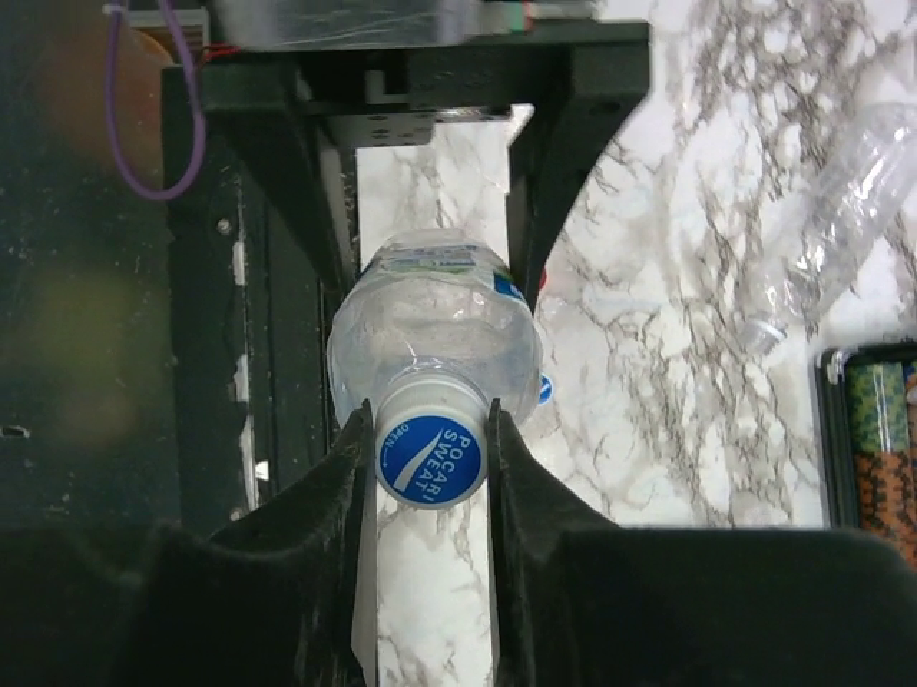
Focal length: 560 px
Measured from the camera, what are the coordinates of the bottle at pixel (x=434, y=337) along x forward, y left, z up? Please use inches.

6.7, 0.3, 0.1

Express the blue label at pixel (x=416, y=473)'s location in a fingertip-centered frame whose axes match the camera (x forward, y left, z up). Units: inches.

-2.0, 0.1, -0.1

